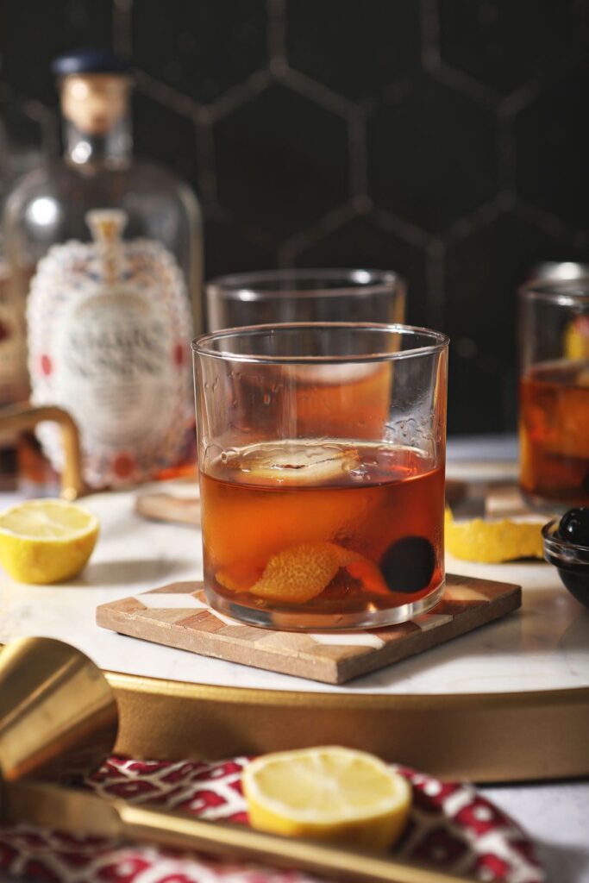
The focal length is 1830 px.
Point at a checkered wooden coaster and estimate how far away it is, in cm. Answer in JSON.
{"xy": [304, 649], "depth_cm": 57.1}
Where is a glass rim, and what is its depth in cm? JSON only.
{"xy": [320, 360], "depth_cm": 57.3}
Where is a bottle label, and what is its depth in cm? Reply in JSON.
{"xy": [113, 351], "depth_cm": 88.1}
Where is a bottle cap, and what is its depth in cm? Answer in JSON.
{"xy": [88, 63], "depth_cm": 86.4}
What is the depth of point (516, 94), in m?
1.11
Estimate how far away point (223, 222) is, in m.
1.10
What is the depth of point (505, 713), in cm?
55.7
